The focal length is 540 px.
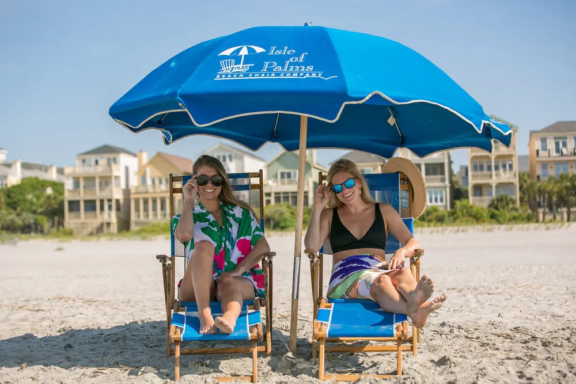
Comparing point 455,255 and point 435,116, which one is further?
point 455,255

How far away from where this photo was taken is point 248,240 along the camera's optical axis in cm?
404

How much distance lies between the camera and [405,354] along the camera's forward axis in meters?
3.86

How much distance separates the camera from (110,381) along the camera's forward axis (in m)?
3.41

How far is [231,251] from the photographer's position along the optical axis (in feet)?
13.1

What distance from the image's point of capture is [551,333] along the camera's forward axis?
4230 millimetres

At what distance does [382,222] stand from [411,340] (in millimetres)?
991

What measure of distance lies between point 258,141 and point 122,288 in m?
4.65

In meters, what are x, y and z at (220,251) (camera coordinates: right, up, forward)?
(-0.49, -0.44, 3.97)

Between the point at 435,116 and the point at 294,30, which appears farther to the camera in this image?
the point at 435,116

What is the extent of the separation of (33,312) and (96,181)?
134 ft

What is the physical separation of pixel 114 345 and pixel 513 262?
28.3 feet

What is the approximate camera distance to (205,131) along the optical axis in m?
4.71

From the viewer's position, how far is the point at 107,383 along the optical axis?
3.38 m

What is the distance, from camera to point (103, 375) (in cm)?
355

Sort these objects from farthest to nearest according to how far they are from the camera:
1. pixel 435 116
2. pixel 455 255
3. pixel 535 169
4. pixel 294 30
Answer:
pixel 535 169 → pixel 455 255 → pixel 435 116 → pixel 294 30

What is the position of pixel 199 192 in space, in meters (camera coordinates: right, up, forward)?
(-0.67, 0.00, 4.08)

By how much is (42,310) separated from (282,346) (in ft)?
11.9

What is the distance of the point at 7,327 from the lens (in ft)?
17.6

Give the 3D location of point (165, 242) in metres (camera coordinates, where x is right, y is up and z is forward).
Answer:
(-5.11, -2.08, 22.59)

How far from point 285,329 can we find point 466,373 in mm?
1894

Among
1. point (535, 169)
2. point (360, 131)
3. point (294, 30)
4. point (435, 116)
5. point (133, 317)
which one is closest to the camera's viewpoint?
point (294, 30)

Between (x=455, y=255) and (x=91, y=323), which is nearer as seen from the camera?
(x=91, y=323)
